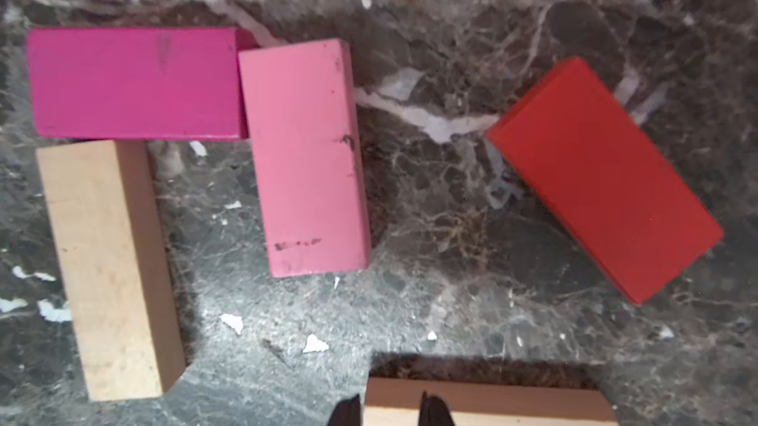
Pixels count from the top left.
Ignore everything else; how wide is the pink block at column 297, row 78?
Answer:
29 mm
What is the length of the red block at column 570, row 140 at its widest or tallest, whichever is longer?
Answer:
62 mm
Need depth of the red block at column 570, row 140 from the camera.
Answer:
116 mm
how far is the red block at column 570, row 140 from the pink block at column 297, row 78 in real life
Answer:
75 mm
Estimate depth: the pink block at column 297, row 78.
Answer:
118 mm
